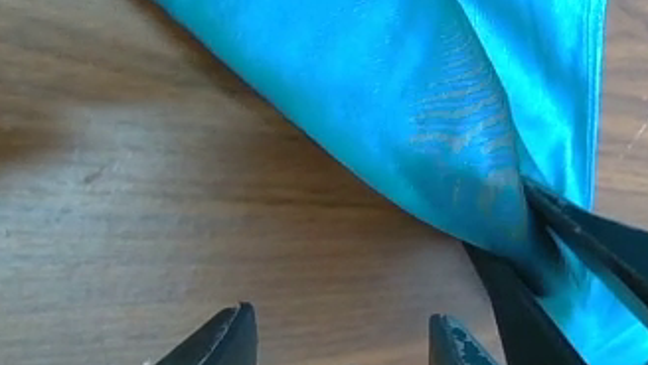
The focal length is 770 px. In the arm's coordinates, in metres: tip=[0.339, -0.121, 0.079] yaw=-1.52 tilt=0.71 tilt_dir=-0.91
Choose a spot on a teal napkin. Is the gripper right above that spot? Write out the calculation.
Teal napkin: at (423, 34)
Going straight down, the gripper lands at: (193, 198)
Gap right in the picture ≈ 0.057 m
Gap up in the picture ≈ 0.039 m
Picture right, in the arm's axes = (cos(yaw), sin(yaw)) = (cos(-1.52), sin(-1.52)) = (0.051, -0.999)
Picture up, in the arm's axes = (-sin(yaw), cos(yaw)) = (0.999, 0.051)
Move = gap right × picture right + gap up × picture up = 0.057 × (0.051, -0.999) + 0.039 × (0.999, 0.051) = (0.042, -0.055) m
New position = tip + move = (0.339, -0.121) + (0.042, -0.055) = (0.381, -0.176) m
Distance to move = √(0.042² + (-0.055)²) = 0.069 m
Lined up (within 0.02 m)? 0.069 ≥ 0.02, so no
